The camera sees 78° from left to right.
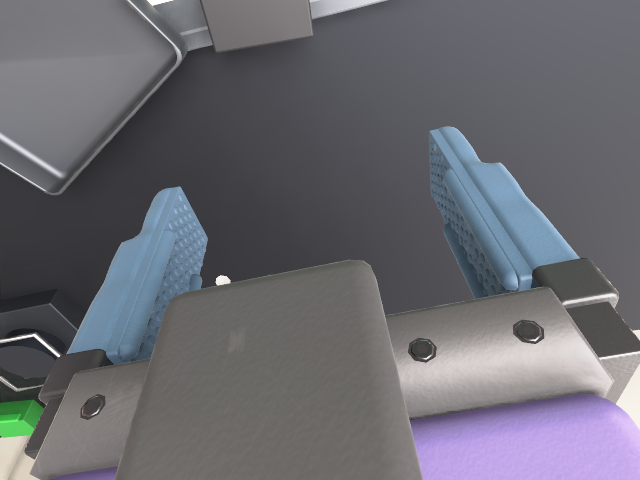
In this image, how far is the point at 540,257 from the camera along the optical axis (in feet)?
0.29

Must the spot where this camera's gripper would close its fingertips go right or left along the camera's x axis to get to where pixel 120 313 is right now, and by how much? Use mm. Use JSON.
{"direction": "left", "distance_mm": 49}

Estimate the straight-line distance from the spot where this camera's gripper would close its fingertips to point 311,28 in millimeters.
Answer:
165

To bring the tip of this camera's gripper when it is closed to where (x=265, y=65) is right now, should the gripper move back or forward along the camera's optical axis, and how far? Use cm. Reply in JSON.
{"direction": "forward", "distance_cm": 16.6}

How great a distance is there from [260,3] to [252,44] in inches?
1.01

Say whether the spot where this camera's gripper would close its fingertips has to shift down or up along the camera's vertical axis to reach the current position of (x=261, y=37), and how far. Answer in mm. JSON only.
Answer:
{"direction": "up", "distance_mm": 118}

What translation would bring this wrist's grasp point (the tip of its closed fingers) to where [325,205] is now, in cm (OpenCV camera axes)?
(1.0, -1.6, 26.1)

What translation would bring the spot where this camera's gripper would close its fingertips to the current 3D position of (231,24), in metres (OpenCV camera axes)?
(-0.054, -0.123, 0.106)

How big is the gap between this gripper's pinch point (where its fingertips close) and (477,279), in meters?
0.07

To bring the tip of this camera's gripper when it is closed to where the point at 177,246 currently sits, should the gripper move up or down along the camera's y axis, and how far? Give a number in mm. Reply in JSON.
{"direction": "down", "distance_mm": 23}

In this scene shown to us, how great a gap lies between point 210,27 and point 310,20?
6.7 centimetres

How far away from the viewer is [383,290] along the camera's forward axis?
1.679ft

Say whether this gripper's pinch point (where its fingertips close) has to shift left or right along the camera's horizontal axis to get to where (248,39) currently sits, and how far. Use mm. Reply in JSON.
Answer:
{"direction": "left", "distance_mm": 44}

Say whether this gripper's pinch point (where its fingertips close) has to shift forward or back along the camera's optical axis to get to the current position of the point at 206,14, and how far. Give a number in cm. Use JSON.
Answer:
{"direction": "forward", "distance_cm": 10.1}

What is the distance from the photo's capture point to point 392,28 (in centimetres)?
31.0

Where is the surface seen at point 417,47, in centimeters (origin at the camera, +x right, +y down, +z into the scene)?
(7.9, -15.6, 32.1)

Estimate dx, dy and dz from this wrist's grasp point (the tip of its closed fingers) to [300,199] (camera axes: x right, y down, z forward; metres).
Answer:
(-0.016, -0.022, 0.254)

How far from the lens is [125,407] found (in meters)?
0.07

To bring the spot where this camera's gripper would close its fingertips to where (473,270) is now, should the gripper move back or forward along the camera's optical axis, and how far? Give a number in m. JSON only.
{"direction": "back", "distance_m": 0.038}

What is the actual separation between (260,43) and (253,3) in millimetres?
24
